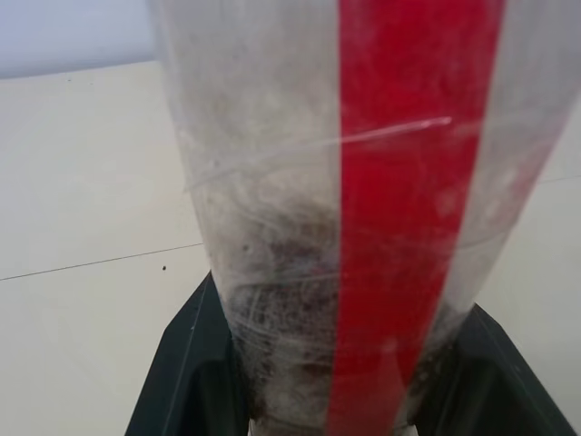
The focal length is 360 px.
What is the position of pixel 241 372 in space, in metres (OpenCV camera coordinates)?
(-0.009, 0.028, 0.065)

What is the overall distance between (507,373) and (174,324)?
0.060m

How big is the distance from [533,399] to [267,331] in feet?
0.148

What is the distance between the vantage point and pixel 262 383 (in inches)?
2.45

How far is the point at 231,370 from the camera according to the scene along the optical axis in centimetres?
6.1

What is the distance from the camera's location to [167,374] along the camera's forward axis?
5.8cm

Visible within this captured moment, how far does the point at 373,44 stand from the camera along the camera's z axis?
7.8cm

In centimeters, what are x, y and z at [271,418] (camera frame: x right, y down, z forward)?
(-0.3, 3.6, 6.5)

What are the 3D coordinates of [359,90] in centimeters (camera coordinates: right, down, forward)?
(1.5, -2.9, 7.9)

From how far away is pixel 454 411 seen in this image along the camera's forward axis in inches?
2.52

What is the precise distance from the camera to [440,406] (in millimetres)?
65

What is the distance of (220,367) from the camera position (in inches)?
2.36

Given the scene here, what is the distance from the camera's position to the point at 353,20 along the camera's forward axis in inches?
3.06

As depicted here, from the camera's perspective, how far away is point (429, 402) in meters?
0.066
